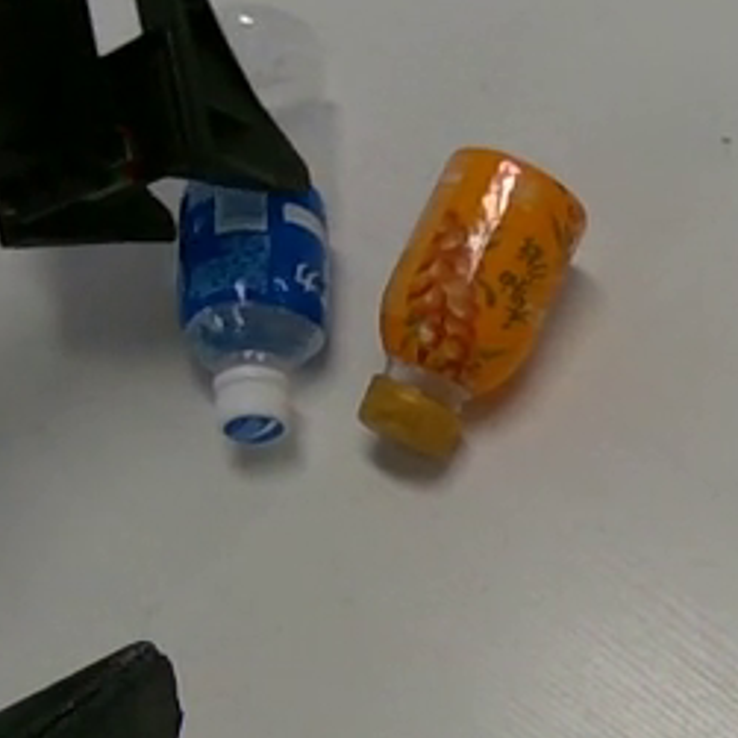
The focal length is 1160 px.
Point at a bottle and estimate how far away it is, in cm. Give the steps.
Location: (483, 269)
Edge pixels: (404, 444), (528, 165)
Span in pixels = sqrt((528 - 404)^2 + (444 - 165)^2) = 305 px
Physical span: about 11.9 cm
Depth = focal length * physical span / span in pixels = 1160 * 11.9 / 305 = 45.3 cm
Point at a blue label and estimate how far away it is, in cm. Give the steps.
Location: (254, 248)
Edge pixels: (180, 253), (324, 257)
Span in pixels = sqrt((324 - 180)^2 + (257 - 253)^2) = 144 px
Physical span: about 5.9 cm
Depth = focal length * physical span / span in pixels = 1160 * 5.9 / 144 = 47.5 cm
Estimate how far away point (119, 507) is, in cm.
49.6
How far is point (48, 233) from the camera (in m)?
0.486
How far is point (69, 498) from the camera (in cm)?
50.2
